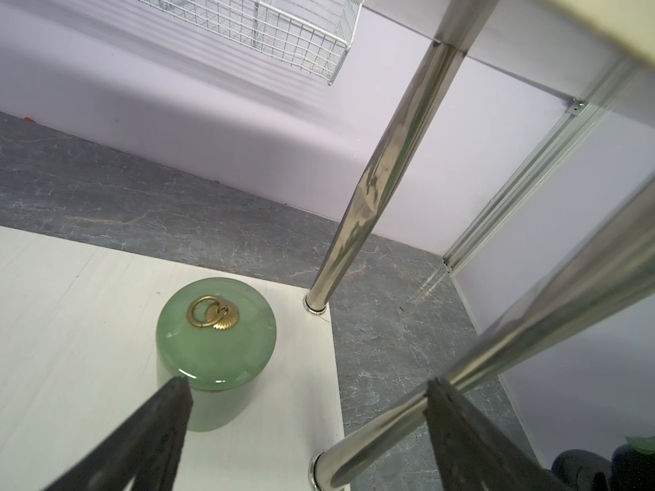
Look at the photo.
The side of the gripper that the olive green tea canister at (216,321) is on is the left.
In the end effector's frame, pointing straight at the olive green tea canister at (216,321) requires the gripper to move down.
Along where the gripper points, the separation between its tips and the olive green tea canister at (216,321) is 8 centimeters.
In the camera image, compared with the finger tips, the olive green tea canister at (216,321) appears higher.
